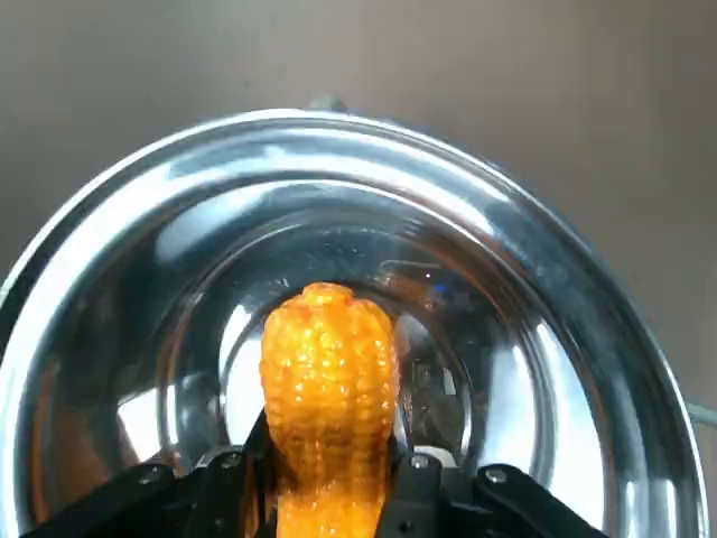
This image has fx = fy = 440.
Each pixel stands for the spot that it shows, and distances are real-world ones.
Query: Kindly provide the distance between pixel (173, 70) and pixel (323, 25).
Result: 0.111m
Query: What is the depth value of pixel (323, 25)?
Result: 0.283m
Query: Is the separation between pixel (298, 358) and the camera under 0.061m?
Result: nope
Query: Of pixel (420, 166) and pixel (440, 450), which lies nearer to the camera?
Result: pixel (420, 166)
